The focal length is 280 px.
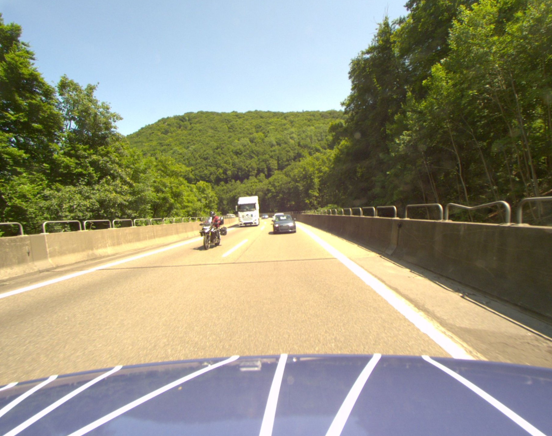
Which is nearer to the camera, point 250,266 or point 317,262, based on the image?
point 250,266

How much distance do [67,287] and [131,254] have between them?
6463 mm

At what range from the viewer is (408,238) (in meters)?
7.58

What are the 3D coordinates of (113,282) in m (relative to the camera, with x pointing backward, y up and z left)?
(-7.58, -1.75, 4.35)

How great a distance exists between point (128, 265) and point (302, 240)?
31.7 ft

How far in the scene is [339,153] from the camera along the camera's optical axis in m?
59.7

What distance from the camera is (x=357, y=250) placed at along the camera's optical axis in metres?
11.5

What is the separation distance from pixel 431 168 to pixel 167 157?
102ft

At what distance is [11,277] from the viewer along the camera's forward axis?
26.0 ft

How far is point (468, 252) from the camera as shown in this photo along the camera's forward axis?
5.03 meters

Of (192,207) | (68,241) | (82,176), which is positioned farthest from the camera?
(192,207)

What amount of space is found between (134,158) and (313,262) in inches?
858

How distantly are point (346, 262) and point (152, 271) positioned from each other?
6.23 metres

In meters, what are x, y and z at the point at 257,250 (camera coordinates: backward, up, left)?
(-12.56, -1.47, 0.82)

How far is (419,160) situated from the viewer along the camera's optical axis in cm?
3010

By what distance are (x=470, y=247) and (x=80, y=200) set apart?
22.2 m

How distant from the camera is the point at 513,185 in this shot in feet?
98.8

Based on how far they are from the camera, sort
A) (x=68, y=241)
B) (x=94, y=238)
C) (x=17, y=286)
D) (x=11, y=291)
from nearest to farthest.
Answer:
(x=11, y=291), (x=17, y=286), (x=68, y=241), (x=94, y=238)

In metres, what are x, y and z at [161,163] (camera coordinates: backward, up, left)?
(-31.71, 6.13, 12.88)

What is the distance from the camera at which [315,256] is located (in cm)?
1070

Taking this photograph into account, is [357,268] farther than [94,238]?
No

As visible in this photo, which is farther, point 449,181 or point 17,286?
point 449,181

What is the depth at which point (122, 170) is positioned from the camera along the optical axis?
74.9ft
